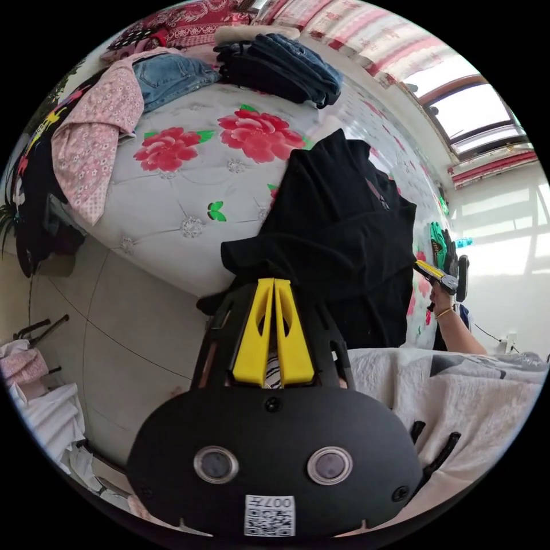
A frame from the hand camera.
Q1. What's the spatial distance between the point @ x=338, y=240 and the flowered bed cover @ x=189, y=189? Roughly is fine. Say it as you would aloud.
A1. two hundred eighty millimetres

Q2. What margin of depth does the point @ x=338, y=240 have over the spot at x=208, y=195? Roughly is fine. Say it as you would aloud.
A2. seventy millimetres

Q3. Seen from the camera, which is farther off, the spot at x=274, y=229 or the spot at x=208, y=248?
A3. the spot at x=274, y=229

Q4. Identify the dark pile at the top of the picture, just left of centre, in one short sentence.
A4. It is a stack of folded dark clothes, apparently jeans.

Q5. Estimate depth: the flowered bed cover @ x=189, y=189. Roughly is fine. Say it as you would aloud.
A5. two hundred twelve millimetres

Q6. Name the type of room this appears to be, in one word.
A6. Bedroom

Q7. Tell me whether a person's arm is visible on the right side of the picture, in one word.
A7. Yes

